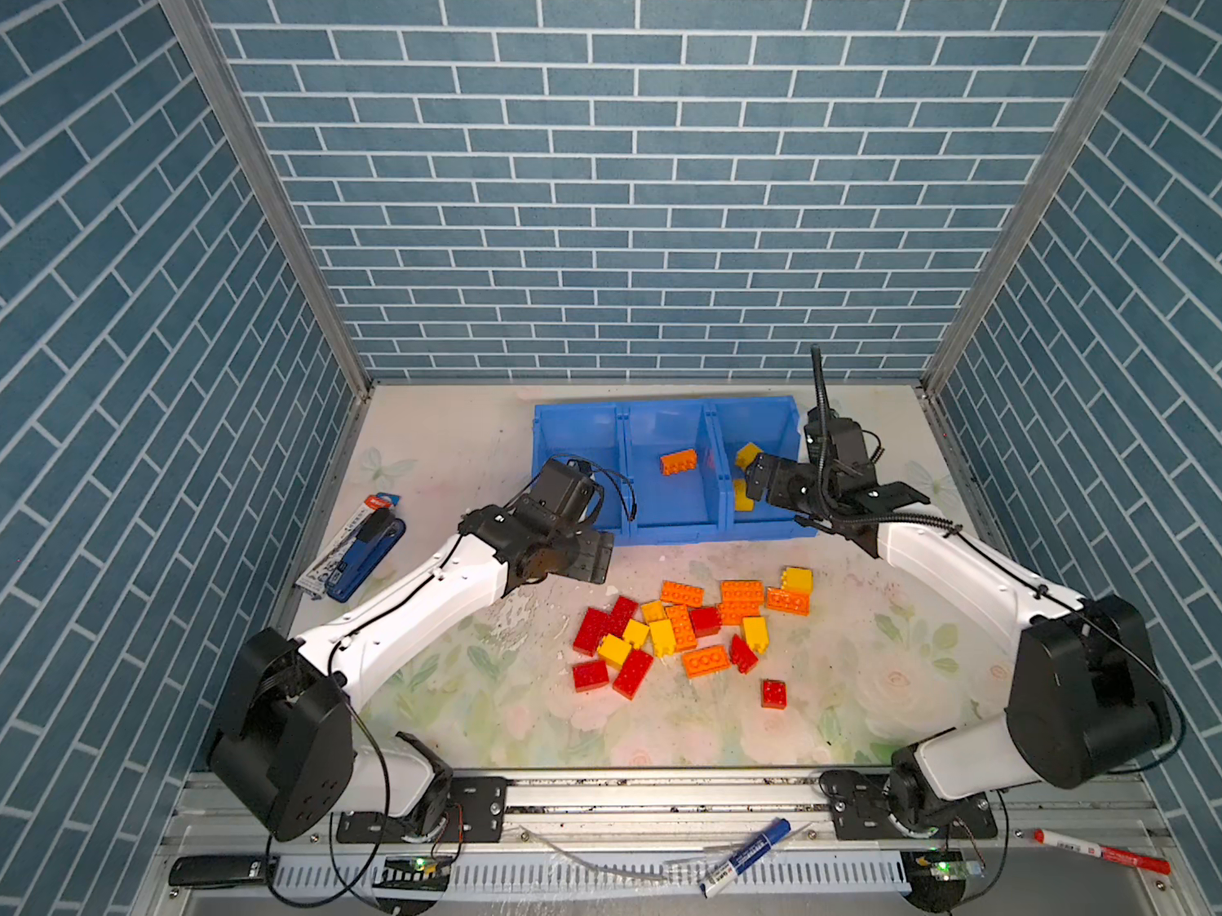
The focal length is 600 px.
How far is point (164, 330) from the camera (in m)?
0.738
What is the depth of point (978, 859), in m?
0.709
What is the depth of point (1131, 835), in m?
0.745
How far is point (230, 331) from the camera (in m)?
0.862
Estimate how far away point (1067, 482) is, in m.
0.905
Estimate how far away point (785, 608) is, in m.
0.944
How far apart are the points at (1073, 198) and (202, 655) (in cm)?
139.4
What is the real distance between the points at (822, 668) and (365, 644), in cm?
66.8
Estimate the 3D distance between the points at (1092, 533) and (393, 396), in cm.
122.7
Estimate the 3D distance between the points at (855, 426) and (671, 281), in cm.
51.6
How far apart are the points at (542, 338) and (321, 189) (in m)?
0.448
